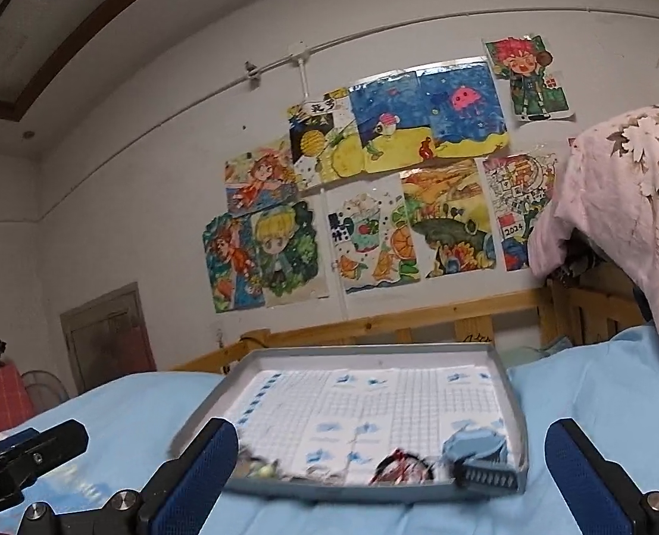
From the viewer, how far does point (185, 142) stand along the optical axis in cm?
148.4

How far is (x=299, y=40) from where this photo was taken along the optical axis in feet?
4.26

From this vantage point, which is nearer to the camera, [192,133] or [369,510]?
[369,510]

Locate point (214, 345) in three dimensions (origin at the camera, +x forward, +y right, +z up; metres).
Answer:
(1.445, -0.485, -0.307)

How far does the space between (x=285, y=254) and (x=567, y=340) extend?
0.98 metres

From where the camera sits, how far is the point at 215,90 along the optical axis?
4.699 feet

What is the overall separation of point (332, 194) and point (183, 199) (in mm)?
681

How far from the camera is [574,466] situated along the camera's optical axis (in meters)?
0.07

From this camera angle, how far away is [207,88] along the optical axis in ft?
4.75

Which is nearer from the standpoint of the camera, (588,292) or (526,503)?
(526,503)

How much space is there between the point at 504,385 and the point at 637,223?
28.1 cm

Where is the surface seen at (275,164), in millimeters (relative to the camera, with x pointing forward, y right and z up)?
(1326, -208, 385)

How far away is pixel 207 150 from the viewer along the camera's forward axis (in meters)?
1.44

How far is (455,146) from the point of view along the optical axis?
1.11m

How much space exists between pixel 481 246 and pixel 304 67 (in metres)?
0.95

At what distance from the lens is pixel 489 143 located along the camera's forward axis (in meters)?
1.07

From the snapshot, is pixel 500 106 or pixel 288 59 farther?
pixel 288 59
